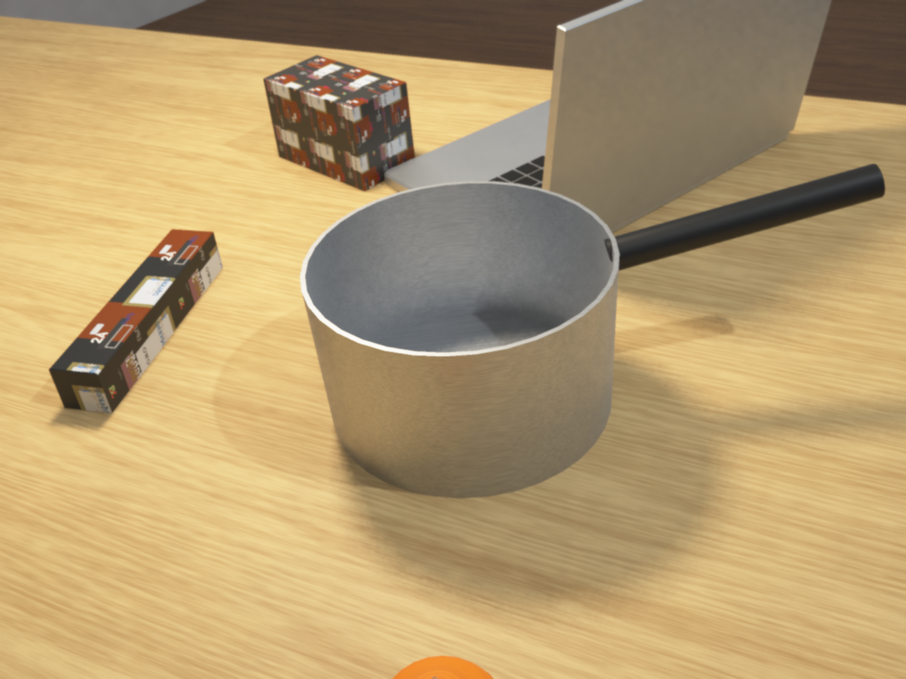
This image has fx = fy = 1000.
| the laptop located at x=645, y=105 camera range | 30.6 inches |
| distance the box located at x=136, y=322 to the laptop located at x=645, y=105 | 16.6 inches |
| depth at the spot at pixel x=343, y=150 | 37.0 inches |
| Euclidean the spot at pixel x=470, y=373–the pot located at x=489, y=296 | 8.2 inches |
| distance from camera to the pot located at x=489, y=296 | 29.9 inches |
